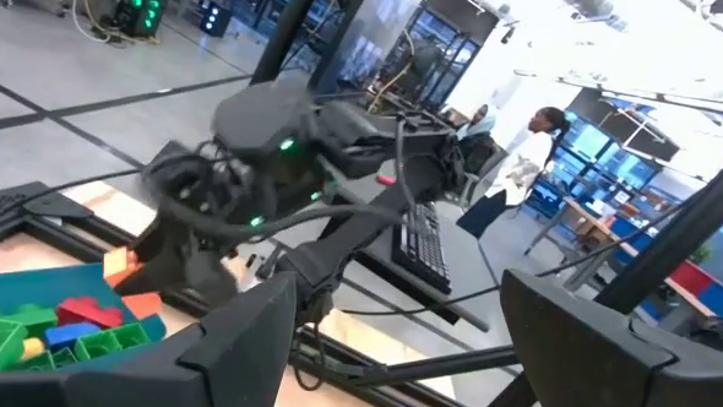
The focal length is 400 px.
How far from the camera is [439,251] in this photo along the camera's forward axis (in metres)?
1.019

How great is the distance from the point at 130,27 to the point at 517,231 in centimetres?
515.5

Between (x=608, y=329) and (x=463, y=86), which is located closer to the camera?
(x=608, y=329)

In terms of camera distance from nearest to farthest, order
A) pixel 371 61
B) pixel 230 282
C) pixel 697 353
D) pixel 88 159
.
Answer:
1. pixel 697 353
2. pixel 230 282
3. pixel 371 61
4. pixel 88 159

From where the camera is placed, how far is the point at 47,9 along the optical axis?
132.43 inches

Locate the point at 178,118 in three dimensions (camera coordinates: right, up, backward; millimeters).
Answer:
(-1456, 676, -3149)

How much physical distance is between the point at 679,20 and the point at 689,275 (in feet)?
7.190

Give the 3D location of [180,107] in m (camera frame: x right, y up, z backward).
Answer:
(-1.524, 0.810, -3.343)

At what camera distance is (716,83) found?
12.018 feet

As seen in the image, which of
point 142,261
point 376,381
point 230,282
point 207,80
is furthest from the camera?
point 207,80

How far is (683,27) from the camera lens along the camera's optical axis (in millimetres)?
3452

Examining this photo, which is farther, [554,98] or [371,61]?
[554,98]

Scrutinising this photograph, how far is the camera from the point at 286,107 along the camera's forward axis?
0.297 m

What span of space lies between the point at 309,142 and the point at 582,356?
27.6cm

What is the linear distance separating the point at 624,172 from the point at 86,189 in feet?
17.293

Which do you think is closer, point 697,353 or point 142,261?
point 697,353

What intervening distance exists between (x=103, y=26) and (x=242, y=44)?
181.3 cm

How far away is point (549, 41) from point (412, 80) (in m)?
2.117

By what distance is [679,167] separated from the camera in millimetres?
4276

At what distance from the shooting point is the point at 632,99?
14.447 feet

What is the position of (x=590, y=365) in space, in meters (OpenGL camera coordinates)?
(0.041, -0.029, -0.070)

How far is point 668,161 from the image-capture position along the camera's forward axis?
4348mm

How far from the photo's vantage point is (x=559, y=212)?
5.033 m
